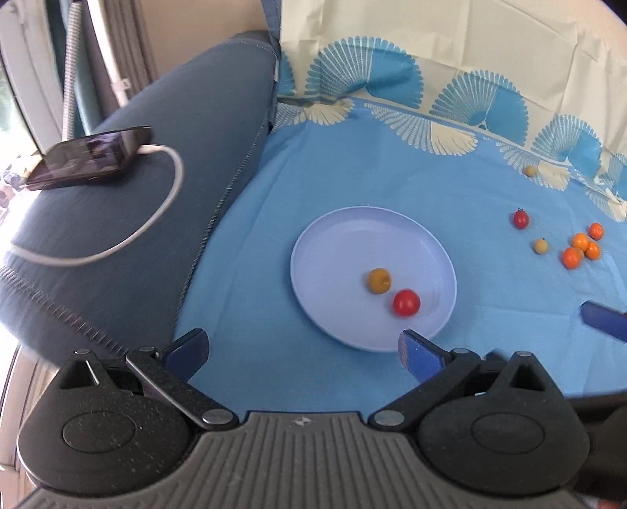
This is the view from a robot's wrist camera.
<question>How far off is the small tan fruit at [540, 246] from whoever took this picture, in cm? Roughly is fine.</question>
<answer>Estimated at 35 cm.</answer>
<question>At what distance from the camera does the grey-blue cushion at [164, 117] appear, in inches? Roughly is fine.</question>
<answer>Depth: 11 in.</answer>
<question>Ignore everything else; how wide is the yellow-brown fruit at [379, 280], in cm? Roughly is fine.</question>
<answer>3 cm, roughly.</answer>
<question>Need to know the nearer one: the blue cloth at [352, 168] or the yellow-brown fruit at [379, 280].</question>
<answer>The closer one is the yellow-brown fruit.</answer>
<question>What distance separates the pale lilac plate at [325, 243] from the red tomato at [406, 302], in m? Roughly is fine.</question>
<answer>0.12 m or so.</answer>
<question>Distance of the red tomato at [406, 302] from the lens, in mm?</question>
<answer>286 mm from the camera.</answer>
